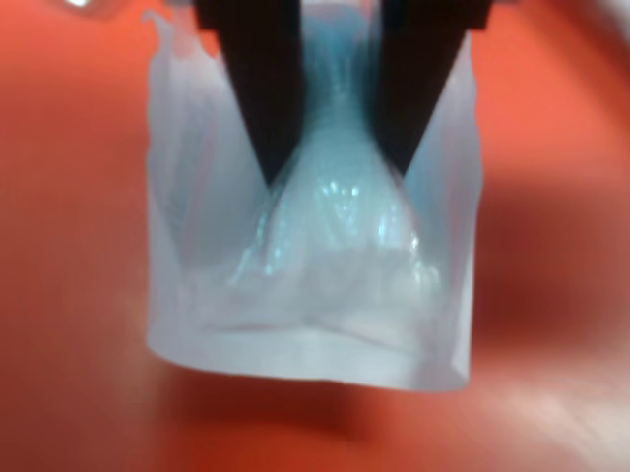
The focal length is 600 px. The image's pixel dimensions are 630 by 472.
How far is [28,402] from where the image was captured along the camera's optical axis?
13.0 cm

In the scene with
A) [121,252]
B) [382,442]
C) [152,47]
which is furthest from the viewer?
[152,47]

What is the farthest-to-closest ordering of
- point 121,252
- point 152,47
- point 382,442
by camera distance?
1. point 152,47
2. point 121,252
3. point 382,442

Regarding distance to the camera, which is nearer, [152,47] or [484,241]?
[484,241]

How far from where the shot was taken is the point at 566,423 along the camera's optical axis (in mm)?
120

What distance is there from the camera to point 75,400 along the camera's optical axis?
13.0 cm

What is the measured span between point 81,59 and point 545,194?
12.8 centimetres

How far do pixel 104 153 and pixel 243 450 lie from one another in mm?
82

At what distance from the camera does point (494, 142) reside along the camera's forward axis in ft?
0.48

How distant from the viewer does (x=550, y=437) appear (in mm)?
119

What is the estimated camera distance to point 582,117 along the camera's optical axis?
0.483 ft

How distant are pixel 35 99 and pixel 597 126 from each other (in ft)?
0.47

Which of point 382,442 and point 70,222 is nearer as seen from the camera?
point 382,442

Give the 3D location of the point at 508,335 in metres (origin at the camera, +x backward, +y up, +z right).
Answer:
(-0.128, -0.022, 0.041)

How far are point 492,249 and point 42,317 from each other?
103 millimetres

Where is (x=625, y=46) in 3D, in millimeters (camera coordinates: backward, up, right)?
(-154, 47, 79)

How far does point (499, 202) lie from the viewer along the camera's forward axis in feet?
0.46

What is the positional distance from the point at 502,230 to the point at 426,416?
4.5 cm

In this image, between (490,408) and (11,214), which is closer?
(490,408)

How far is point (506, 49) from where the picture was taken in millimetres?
157

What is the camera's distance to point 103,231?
145mm

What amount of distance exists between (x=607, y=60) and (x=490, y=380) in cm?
8.8

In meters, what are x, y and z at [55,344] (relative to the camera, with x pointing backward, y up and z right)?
(-0.135, -0.026, -0.058)
